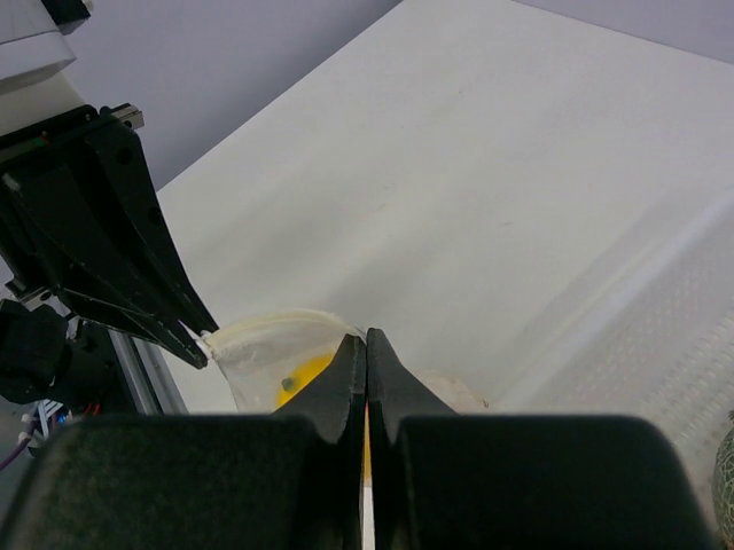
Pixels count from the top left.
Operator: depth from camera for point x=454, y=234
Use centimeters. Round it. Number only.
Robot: 49
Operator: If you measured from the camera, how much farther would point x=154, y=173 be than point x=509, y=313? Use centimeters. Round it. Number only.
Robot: 32
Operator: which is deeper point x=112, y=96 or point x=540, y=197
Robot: point x=112, y=96
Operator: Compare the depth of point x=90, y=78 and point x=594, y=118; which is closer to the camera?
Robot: point x=594, y=118
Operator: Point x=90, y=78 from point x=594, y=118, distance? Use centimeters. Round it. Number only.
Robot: 66
